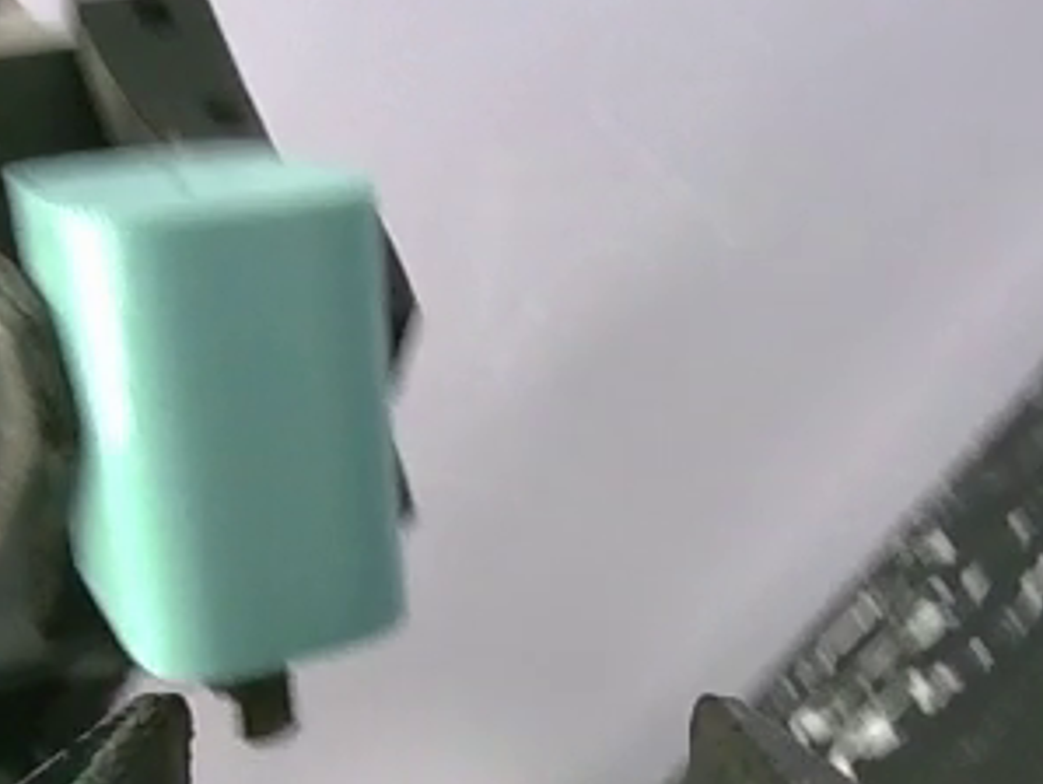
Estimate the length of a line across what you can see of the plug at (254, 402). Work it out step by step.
Actual size ≈ 2.8 cm
Endpoints: (80, 435), (390, 378)
Size in the image = √((390 − 80)² + (435 − 378)²) = 315 px
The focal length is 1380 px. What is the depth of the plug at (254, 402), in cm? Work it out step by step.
Distance = focal length × actual size / size in the image = 1380 × 2.8 / 315 = 12.3 cm
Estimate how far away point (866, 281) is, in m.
0.746
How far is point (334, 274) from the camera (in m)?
0.115
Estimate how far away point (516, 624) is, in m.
0.783
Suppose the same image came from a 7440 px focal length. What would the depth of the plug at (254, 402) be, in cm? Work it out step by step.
Distance = focal length × actual size / size in the image = 7440 × 2.8 / 315 = 66.1 cm
